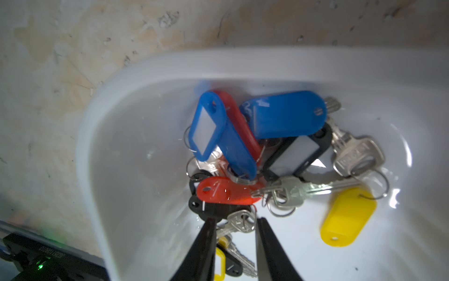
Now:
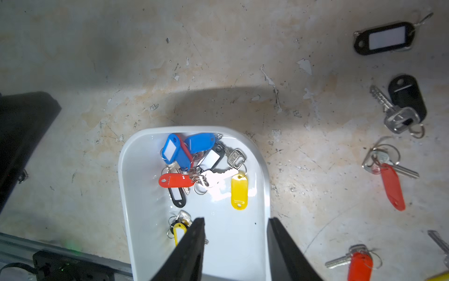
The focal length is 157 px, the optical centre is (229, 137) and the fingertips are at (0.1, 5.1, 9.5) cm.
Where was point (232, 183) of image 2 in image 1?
[335, 203]
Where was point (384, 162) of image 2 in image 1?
out of view
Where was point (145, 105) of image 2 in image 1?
[146, 16]
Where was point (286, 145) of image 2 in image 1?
out of view
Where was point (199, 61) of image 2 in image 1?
out of view
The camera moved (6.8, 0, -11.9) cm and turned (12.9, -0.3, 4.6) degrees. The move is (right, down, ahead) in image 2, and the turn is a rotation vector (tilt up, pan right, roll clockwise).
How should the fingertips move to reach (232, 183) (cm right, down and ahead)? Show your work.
In image 1: (335, 203)
Lens distortion: small
Without the rotation = (335, 203) rotated by (-12.9, 0.3, -4.6) degrees = (357, 240)
Shift in x = 357 - 232 = 125 px
Pixels from centre = 357 - 229 = 128 px
Depth = (focal length * move right - pixels from centre * move ahead) / shift = (157 * 6.8 - 128 * (-11.9)) / 125 = (1067.6 - (-1523.2)) / 125 = 2590.8 / 125 = 20.7 cm
Right of the camera: about 0.4 cm
Down from the camera: about 5.6 cm
From the fingertips = (right, down, depth) - fingertips = (0.4, 5.6, 20.7) - (0.1, 5.1, 9.5) = (0.3, 0.5, 11.2) cm
Is that point where the fingertips would close? no
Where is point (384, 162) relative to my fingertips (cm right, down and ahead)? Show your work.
In image 1: out of view, so can't triangulate
Estimated depth: about 17.1 cm
Right of the camera = (x - centre x) * depth / focal length = (384 - 229) * 17.1 / 157 = 16.9 cm
Down from the camera = (y - centre y) * depth / focal length = (162 - 137) * 17.1 / 157 = 2.7 cm
From the fingertips = (right, down, depth) - fingertips = (16.9, 2.7, 17.1) - (0.1, 5.1, 9.5) = (16.8, -2.4, 7.6) cm
Is that point where the fingertips would close? no
